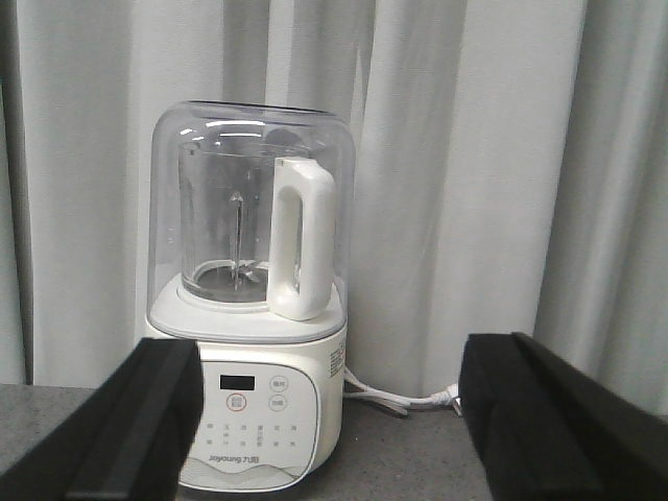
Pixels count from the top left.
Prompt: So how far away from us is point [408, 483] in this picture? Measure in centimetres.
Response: 53.7 cm

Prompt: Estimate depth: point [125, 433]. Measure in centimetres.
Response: 7.8 cm

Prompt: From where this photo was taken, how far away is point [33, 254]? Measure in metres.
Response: 0.612 m

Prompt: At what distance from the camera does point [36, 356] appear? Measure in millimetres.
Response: 648 mm

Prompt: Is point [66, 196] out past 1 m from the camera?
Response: No

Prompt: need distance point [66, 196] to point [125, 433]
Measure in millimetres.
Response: 596 mm

